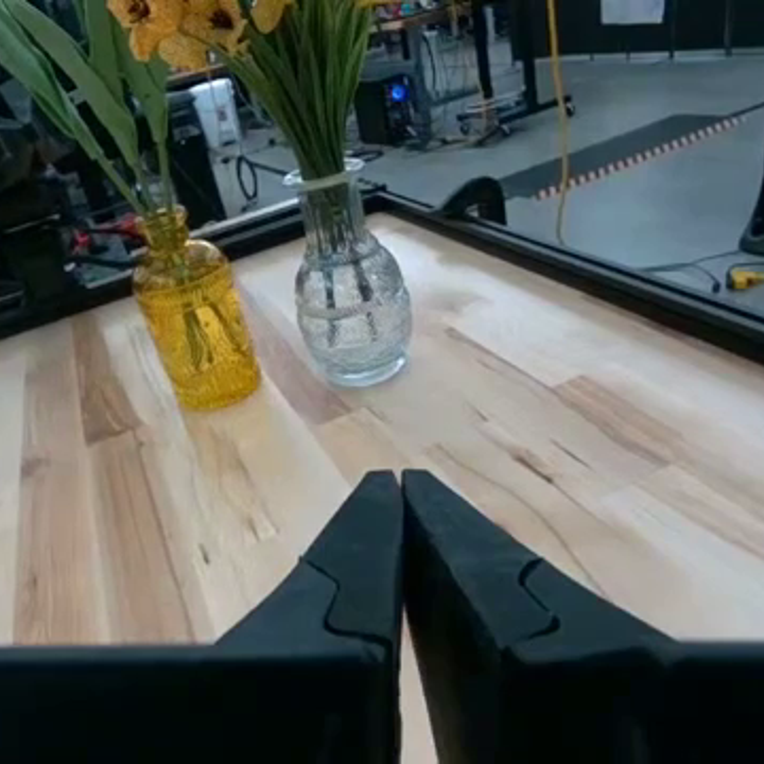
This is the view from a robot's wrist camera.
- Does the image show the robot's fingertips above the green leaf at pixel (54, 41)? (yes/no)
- No.
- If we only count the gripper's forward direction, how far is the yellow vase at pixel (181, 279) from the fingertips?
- 32.9 centimeters in the pointing direction.
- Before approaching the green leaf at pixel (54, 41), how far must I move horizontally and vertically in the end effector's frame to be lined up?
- In the gripper's own frame, pointing the fingers straight at the green leaf at pixel (54, 41) calls for a shift of 15.4 centimeters to the left and 9.9 centimeters up.
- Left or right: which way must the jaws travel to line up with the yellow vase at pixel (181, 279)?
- Easy: left.
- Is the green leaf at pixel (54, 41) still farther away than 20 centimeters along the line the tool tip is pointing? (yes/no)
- yes
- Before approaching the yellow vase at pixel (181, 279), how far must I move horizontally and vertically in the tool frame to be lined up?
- Move the gripper 10.6 centimeters to the left and 3.2 centimeters down.
